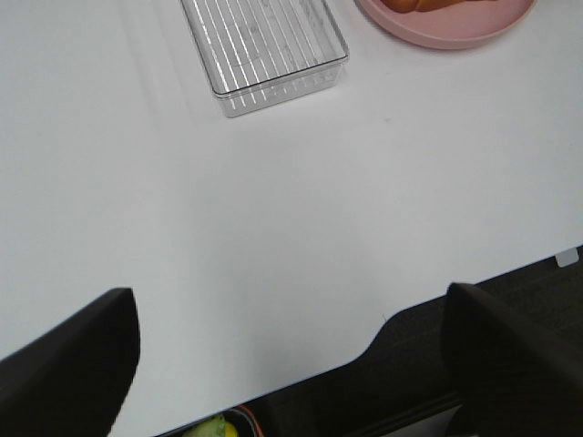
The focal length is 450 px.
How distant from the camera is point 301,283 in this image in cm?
39.3

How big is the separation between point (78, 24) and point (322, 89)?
26.8 centimetres

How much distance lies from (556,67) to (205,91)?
0.367 meters

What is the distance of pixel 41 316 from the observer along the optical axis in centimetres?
37.9

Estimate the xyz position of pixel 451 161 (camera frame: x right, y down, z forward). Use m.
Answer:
(0.156, -0.036, 0.437)

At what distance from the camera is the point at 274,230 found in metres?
0.409

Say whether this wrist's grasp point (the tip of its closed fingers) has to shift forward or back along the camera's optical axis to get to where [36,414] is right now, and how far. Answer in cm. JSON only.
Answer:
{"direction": "back", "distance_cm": 4.7}

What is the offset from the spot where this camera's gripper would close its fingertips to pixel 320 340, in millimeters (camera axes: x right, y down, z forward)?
(25, 86, 255)

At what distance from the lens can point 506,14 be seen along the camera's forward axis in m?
0.487

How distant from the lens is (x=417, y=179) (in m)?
0.430

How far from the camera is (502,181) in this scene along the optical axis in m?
0.431

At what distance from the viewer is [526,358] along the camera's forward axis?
8.5 cm

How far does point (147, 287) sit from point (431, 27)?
389 mm

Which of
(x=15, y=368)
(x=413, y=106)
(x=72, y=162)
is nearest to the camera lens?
(x=15, y=368)

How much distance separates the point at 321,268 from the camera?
398 millimetres

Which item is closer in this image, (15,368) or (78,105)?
(15,368)

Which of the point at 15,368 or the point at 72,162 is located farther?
the point at 72,162

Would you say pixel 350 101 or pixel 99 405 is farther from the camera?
pixel 350 101

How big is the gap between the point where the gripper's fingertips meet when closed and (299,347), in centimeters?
26.9

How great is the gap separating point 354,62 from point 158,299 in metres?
0.305

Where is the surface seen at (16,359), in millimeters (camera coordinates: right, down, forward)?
(-50, 29, 83)

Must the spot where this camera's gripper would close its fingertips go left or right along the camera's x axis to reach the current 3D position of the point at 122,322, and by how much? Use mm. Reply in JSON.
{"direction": "left", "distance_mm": 40}

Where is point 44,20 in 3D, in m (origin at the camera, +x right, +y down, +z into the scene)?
(-0.261, -0.189, 0.482)

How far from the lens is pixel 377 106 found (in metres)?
0.457

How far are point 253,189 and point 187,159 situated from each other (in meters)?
0.071

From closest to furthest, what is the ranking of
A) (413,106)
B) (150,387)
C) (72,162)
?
1. (150,387)
2. (72,162)
3. (413,106)

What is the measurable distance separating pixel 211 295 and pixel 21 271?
16.6 cm
